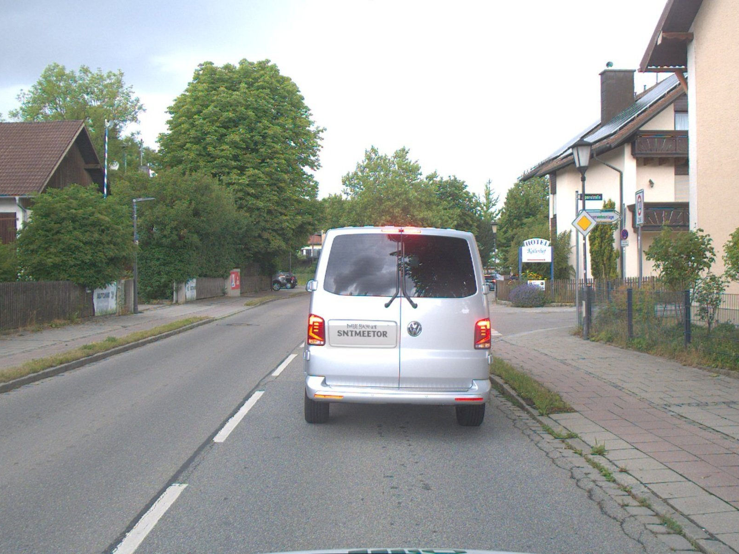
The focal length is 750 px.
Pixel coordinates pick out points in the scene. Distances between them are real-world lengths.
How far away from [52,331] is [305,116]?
119 ft

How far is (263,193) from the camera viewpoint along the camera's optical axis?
4518 centimetres

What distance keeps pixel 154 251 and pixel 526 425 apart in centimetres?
2720

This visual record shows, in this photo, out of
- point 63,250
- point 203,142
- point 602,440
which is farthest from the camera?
point 203,142

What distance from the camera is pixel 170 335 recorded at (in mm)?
17972

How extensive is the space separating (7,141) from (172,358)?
3047cm

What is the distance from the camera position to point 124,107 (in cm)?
4312

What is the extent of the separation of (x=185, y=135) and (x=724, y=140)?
116 ft

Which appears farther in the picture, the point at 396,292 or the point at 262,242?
the point at 262,242

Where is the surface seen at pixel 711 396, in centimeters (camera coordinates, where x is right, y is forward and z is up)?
(407, 891, -135)

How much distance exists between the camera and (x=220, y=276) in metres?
41.1

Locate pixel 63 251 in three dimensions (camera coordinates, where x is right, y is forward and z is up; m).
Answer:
(-8.27, 20.09, 0.66)

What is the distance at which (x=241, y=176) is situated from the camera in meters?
45.8

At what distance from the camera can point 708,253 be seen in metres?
13.8

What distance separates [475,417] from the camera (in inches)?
276

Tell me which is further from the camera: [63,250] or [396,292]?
[63,250]

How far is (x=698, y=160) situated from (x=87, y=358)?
1363cm

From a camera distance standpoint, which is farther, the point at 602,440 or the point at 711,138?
the point at 711,138

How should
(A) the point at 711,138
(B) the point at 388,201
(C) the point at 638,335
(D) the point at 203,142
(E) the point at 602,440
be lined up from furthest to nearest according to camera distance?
(B) the point at 388,201 > (D) the point at 203,142 > (A) the point at 711,138 > (C) the point at 638,335 > (E) the point at 602,440

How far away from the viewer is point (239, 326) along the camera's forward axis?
21569mm

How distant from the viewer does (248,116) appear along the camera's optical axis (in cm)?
4576

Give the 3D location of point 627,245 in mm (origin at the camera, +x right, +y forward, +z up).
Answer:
(10191, 29462, 1189)

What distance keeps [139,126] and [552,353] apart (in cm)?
3628
